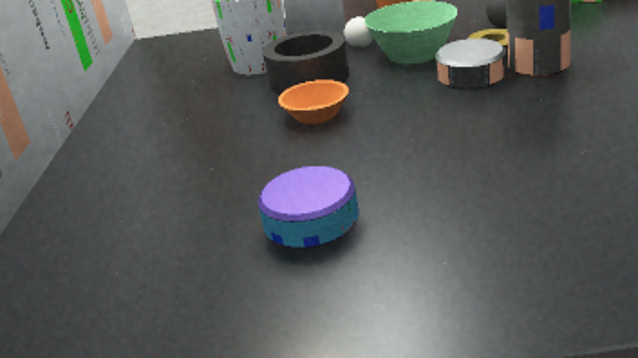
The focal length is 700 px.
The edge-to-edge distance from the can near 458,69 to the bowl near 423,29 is 0.02 m.
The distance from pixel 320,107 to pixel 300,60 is 0.10 m.
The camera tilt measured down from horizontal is 30°.
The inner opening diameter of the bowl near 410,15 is 0.12 m.
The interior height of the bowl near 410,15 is 0.05 m.
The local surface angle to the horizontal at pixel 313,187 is 0°.
